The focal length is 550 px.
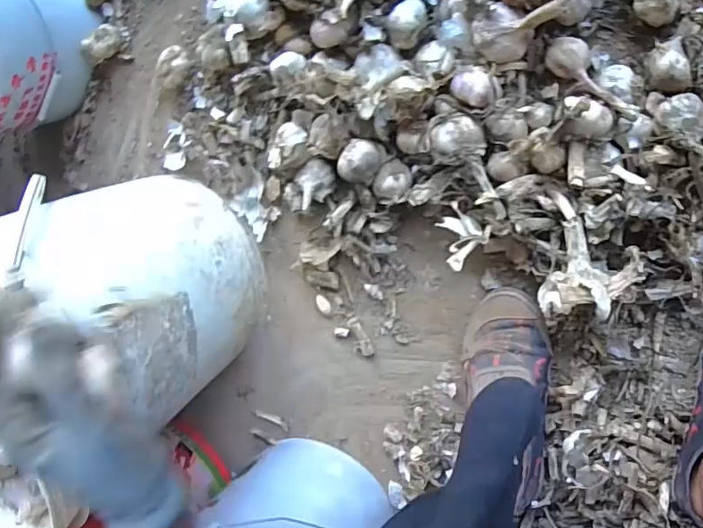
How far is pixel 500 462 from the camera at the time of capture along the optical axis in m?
0.28

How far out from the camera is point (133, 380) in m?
0.46

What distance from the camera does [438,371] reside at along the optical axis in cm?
61.4

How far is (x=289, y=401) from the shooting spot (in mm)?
734

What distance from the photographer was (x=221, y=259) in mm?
616

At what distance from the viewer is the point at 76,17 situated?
2.192ft

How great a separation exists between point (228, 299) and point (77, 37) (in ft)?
1.47

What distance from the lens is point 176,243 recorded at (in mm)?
571

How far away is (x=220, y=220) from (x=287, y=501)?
330mm

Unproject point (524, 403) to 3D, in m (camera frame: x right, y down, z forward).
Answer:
(0.117, 0.097, 0.356)

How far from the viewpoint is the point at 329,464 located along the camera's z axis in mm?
701

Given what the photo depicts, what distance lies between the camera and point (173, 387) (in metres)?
0.53

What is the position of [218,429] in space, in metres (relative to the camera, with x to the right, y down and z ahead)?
(-0.208, 0.238, 0.781)

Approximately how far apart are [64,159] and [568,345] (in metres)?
0.82

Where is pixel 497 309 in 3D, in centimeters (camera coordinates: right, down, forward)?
(14.7, 4.6, 53.7)
